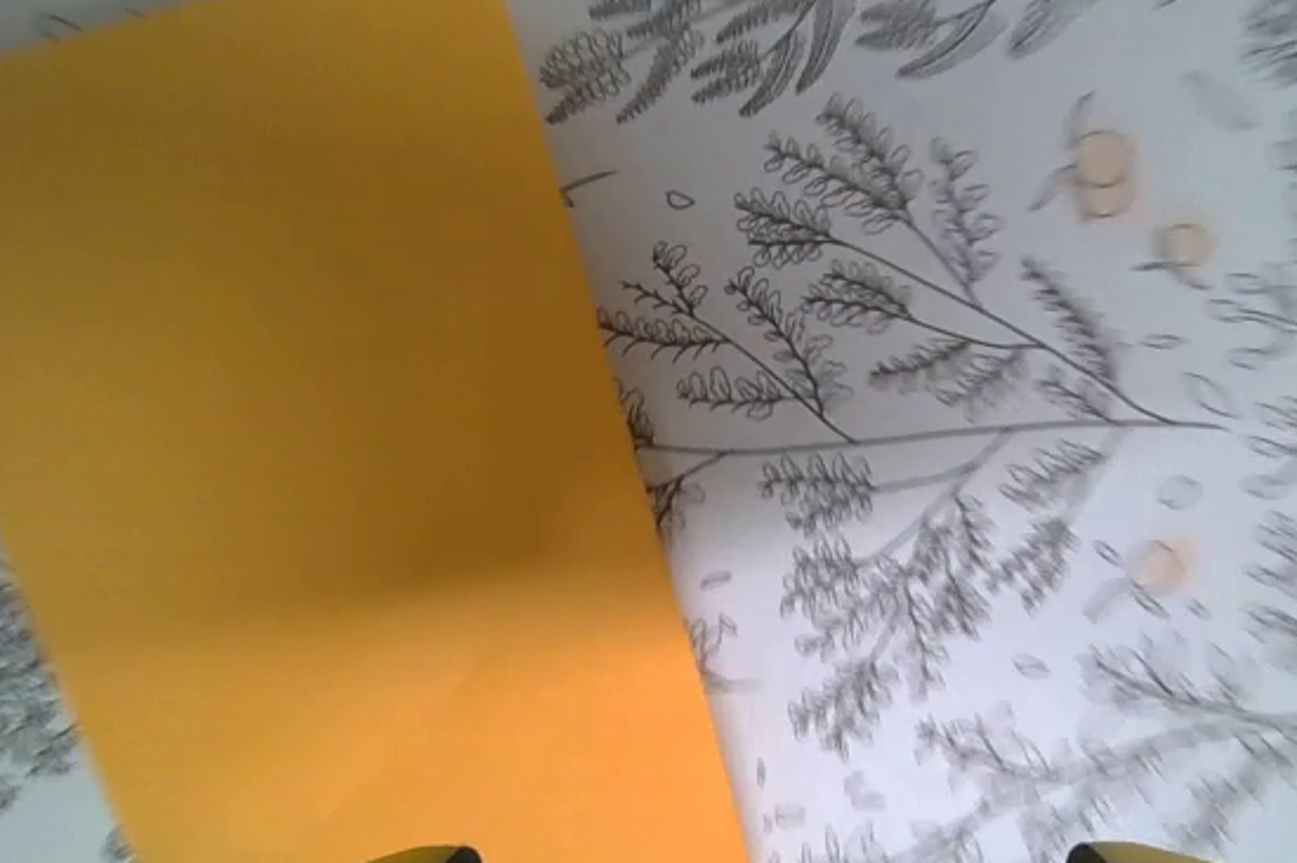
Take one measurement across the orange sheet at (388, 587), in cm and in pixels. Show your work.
Actual size ≈ 9.6 cm
Edges: (63, 680), (646, 514)
Apparent size = sqrt((646 - 63)^2 + (680 - 514)^2) = 606 px
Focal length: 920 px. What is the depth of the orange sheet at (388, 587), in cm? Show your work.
Depth = focal length * actual size / apparent size = 920 * 9.6 / 606 = 14.6 cm
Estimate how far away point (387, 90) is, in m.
0.134
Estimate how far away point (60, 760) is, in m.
0.147
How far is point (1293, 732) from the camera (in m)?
0.172
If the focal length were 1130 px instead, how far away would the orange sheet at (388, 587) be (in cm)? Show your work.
Depth = focal length * actual size / apparent size = 1130 * 9.6 / 606 = 17.9 cm
